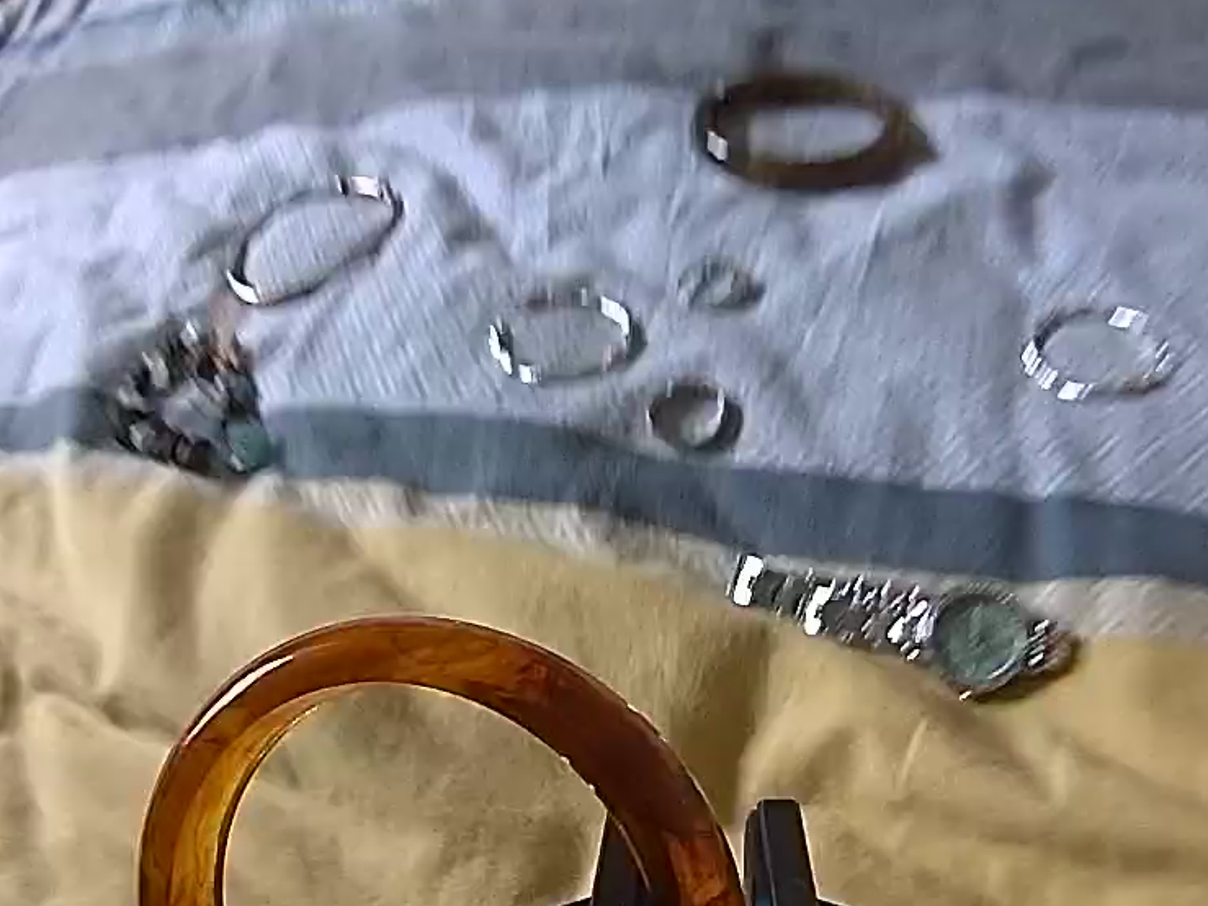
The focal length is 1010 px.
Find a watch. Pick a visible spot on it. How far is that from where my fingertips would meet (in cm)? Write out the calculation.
Where the fingertips would meet: pixel (710, 847), depth: about 12.9 cm
Watch: pixel (983, 640), depth: about 20.5 cm
Ahead = object depth - fingertip depth = 20.5 - 12.9 = 7.6 cm
Right of the fingertips: about 5.7 cm
Down from the fingertips: about -2.2 cm
Total distance = sqrt(ahead^2 + right^2 + down^2) = sqrt(7.6^2 + 5.7^2 + (-2.2)^2) = 9.8 cm
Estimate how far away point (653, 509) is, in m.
0.236
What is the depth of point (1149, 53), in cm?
34.1
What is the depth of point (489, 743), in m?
0.199
